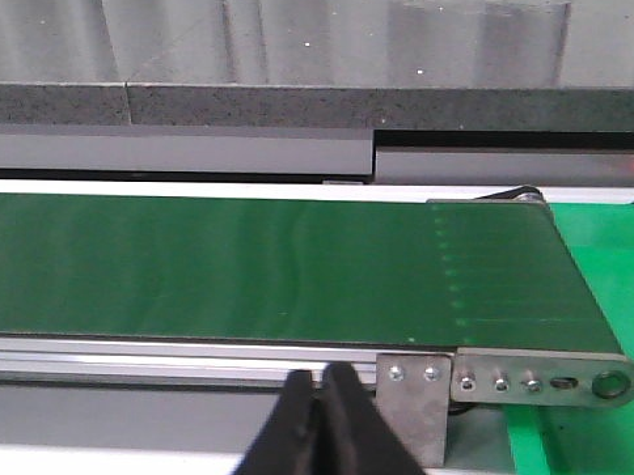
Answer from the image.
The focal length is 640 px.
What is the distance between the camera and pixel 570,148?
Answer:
approx. 60.3 cm
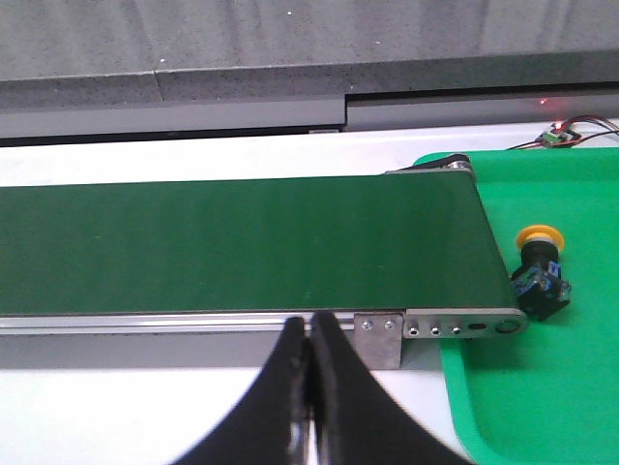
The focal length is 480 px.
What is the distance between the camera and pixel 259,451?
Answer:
approx. 6.3 cm
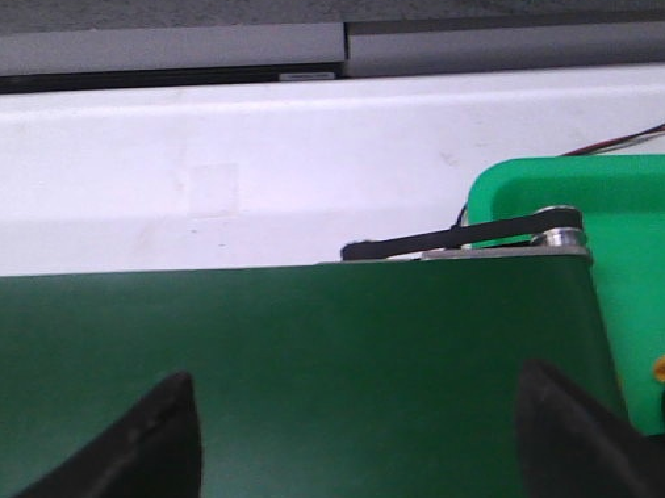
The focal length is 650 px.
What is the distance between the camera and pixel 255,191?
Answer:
approx. 40.7 cm
